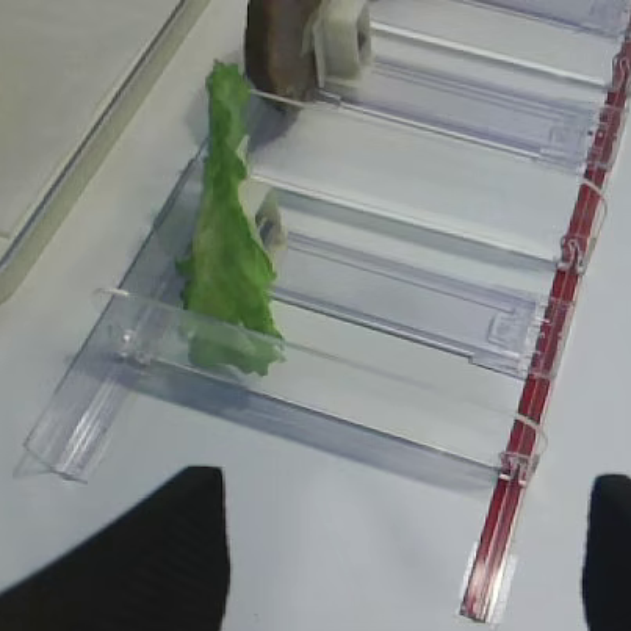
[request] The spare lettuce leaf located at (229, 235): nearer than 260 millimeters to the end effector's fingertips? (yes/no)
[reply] yes
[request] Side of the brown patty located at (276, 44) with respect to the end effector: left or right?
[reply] left
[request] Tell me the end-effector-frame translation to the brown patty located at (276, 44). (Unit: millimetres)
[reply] 57 left, then 69 up, then 244 forward
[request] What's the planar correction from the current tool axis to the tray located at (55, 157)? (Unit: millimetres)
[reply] 170 left, then 19 up
